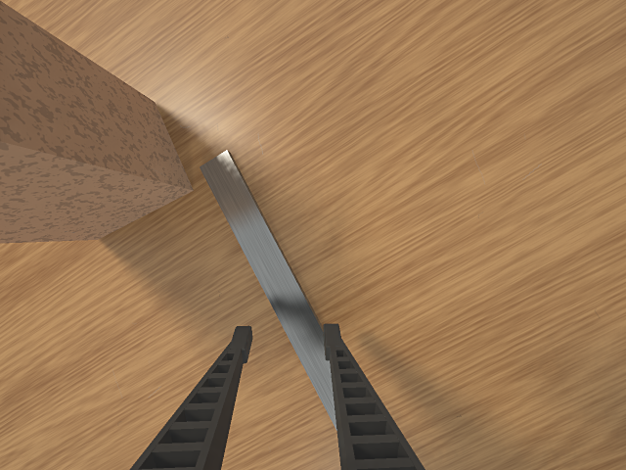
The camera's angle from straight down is 8°.
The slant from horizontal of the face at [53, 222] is 90°.
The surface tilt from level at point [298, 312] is 0°.
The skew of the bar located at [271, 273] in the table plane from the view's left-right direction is 62°.
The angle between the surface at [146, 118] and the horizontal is 90°.
